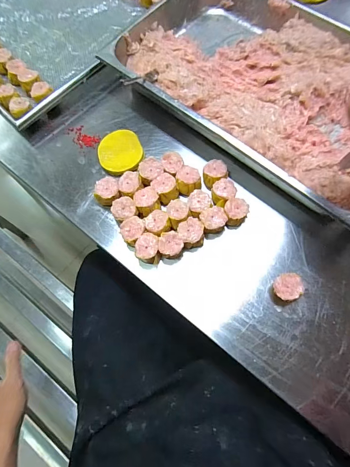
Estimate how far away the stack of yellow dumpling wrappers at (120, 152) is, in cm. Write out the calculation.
Endpoints: (97, 152), (144, 152)
Real size: about 7.9 cm
Size in the image = 144 - 97 = 47 px
Focal length: about 290 px
Depth = focal length * real size / size in the image = 290 * 7.9 / 47 = 48.7 cm
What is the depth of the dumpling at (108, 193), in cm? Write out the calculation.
Endpoints: (107, 176), (107, 206)
Real size: about 4.8 cm
Size in the image = 206 - 176 = 30 px
Depth = focal length * real size / size in the image = 290 * 4.8 / 30 = 46.4 cm
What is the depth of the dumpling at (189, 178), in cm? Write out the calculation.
Endpoints: (188, 165), (188, 196)
Real size: about 4.9 cm
Size in the image = 196 - 165 = 31 px
Depth = focal length * real size / size in the image = 290 * 4.9 / 31 = 45.8 cm
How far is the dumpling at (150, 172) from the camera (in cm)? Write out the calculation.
Endpoints: (141, 179), (160, 161)
Real size: about 4.2 cm
Size in the image = sqrt((160 - 141)^2 + (179 - 161)^2) = 26 px
Depth = focal length * real size / size in the image = 290 * 4.2 / 26 = 46.8 cm
